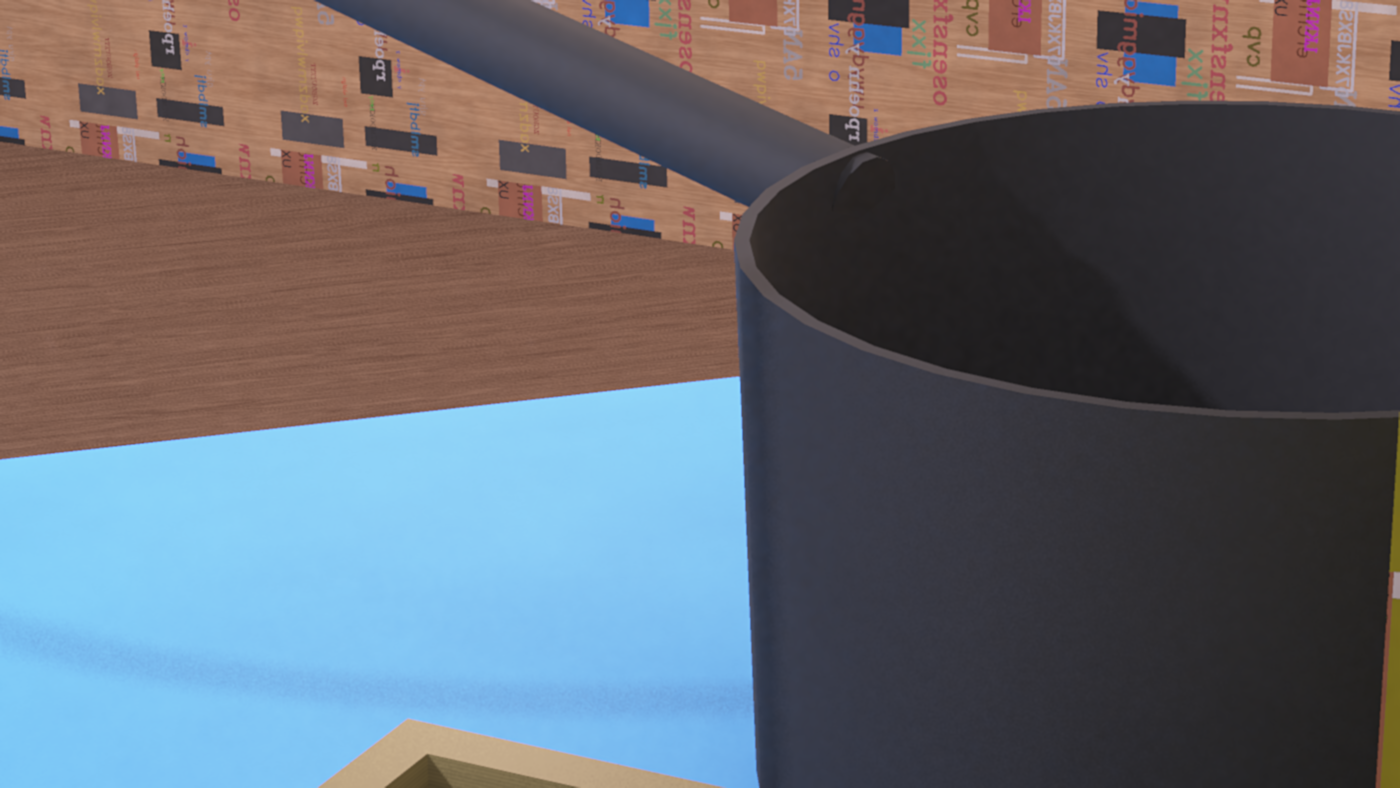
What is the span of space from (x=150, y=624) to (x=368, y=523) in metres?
0.073

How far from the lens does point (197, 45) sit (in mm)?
3601

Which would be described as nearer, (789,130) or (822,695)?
(822,695)

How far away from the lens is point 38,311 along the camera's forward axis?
10.465ft

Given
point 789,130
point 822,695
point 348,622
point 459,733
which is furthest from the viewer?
point 348,622

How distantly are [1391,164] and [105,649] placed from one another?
0.307 metres

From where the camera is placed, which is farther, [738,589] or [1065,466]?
[738,589]

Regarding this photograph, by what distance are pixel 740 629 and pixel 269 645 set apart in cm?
10.7

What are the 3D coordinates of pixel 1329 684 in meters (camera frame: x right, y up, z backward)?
(0.106, -0.049, -0.532)

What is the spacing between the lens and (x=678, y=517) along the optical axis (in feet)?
2.556

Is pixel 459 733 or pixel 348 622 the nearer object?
pixel 459 733

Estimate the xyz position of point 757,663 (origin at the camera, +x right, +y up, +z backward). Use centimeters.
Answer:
(1.1, -5.3, -62.2)

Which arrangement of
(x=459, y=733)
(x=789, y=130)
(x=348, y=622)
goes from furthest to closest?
(x=348, y=622) → (x=789, y=130) → (x=459, y=733)

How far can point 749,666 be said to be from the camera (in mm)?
698

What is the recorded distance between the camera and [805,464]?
574 mm

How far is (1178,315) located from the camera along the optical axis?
71.4 centimetres

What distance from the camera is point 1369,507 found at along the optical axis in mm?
520

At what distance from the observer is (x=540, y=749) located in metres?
0.496

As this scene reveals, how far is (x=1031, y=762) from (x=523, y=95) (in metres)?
0.235

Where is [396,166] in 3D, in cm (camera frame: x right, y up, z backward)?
(-34.0, 25.4, -352.0)

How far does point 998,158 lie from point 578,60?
0.317 feet

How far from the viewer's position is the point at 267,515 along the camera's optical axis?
78.5 centimetres

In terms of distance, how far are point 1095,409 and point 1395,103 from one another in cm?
250.2
